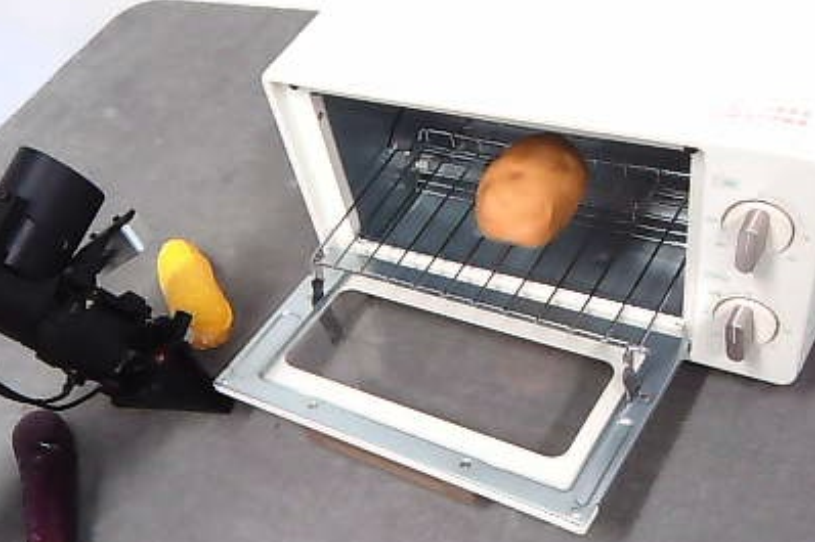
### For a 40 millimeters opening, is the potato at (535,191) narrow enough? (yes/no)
No.

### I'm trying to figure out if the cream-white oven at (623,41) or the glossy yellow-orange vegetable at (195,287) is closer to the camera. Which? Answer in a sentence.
It looks like the cream-white oven is nearer.

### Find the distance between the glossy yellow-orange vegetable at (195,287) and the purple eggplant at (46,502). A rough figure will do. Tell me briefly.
Around 214 millimeters, point to point.

